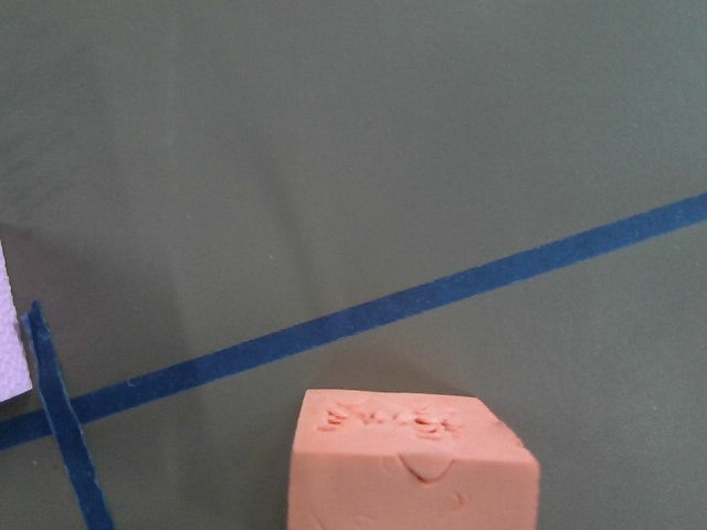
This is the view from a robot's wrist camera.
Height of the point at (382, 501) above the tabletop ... 59 millimetres.
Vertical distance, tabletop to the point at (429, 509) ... 60 millimetres.
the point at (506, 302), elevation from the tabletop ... 0 millimetres.
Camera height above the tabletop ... 182 millimetres.
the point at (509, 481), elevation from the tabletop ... 60 millimetres.
